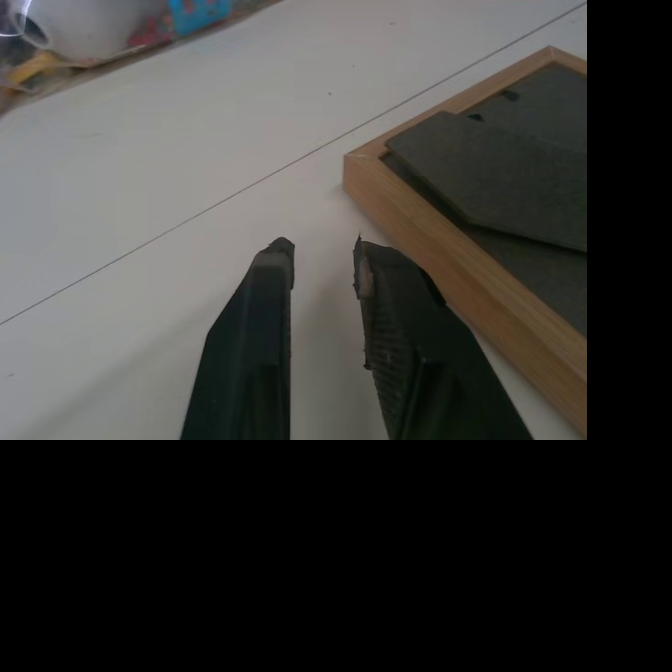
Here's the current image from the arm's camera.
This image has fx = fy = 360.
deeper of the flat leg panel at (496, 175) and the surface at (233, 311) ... the flat leg panel at (496, 175)
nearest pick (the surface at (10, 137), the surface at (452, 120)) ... the surface at (452, 120)
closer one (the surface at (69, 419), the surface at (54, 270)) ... the surface at (69, 419)
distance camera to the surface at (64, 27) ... 223 millimetres
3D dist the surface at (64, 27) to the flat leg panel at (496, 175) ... 258 millimetres
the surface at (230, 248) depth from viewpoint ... 148 millimetres
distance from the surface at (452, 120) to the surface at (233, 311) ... 115 millimetres
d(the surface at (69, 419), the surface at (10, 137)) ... 179 millimetres
